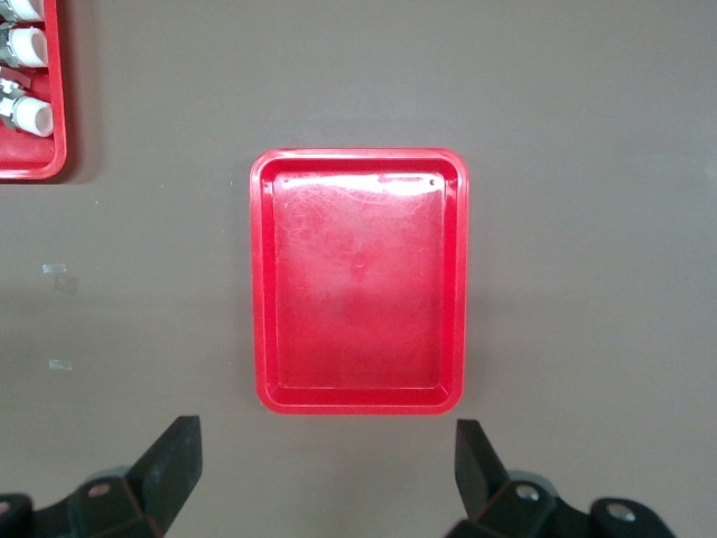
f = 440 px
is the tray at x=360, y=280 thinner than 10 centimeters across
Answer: nope
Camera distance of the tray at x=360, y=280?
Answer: 56.4 centimeters
